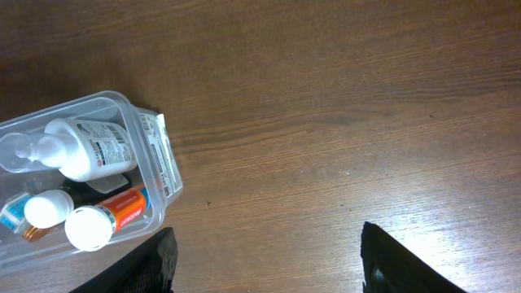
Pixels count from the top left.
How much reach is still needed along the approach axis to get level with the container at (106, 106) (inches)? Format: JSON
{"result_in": 6.2}

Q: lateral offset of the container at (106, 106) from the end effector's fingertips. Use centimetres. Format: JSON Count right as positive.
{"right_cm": -13.8}

